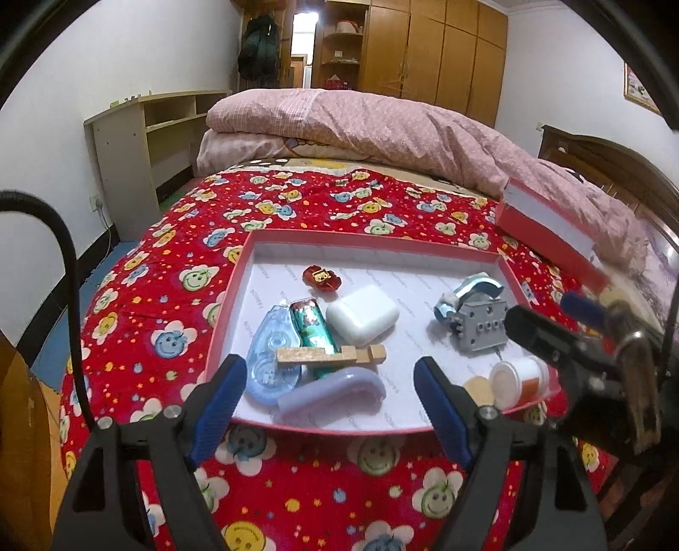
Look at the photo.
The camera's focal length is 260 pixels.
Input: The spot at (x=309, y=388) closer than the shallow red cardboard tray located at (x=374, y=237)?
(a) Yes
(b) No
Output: (a)
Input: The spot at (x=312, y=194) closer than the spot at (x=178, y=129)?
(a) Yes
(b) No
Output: (a)
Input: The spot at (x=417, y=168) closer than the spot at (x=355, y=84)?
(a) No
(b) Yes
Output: (b)
